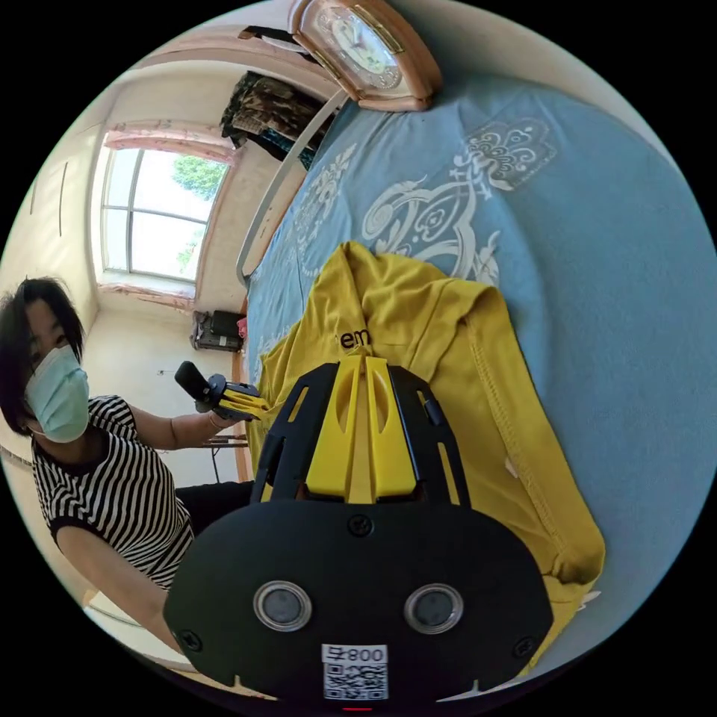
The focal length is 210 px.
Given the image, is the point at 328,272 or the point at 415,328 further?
the point at 328,272

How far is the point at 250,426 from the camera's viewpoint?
586mm

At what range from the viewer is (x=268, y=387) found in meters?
0.469

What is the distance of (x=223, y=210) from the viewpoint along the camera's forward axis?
2.062 meters

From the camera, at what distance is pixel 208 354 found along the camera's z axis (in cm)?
369.7

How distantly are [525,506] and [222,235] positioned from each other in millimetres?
3812

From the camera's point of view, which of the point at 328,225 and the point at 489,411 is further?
the point at 328,225

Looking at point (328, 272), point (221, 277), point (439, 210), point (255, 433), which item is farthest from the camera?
point (221, 277)

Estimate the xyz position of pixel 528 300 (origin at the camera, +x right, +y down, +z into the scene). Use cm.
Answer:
(12.0, -4.6, 11.7)

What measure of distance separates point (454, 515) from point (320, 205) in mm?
584

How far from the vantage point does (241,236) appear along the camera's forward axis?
255.1cm

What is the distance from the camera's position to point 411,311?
0.188m

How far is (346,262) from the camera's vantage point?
0.263 m

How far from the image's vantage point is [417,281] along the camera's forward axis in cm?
18.3

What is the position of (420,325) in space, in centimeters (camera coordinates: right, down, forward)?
(5.3, -3.5, 18.1)

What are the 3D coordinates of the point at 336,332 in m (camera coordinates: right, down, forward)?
(-0.032, -0.040, 0.261)

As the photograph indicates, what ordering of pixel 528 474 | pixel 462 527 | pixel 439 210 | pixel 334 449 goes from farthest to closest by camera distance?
1. pixel 439 210
2. pixel 528 474
3. pixel 334 449
4. pixel 462 527

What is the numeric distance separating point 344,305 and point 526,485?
26.0cm

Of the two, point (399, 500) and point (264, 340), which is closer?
point (399, 500)

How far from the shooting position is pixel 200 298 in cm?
322.1

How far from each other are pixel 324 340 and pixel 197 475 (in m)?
4.193

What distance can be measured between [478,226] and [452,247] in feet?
0.109

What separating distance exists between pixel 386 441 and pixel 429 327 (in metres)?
0.127
